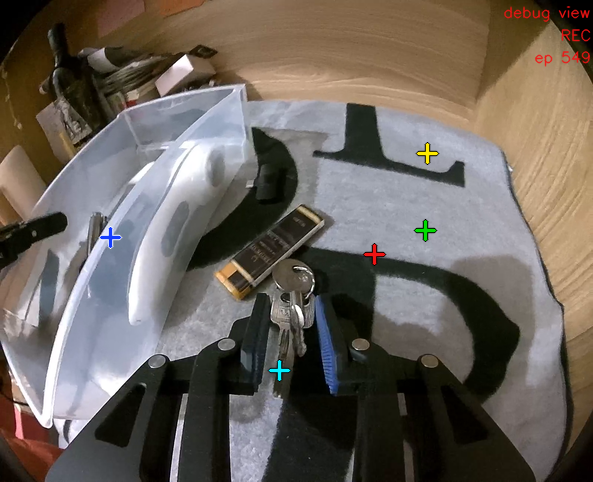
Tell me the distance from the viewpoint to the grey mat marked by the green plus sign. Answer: 15.4 cm
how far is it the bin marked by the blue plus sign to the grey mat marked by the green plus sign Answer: 19.6 cm
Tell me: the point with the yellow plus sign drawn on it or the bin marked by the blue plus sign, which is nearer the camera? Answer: the bin marked by the blue plus sign
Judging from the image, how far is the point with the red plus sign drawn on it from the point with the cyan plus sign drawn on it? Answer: 9.3 cm
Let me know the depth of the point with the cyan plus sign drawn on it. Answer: 10.1 cm
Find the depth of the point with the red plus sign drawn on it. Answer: 14.5 cm
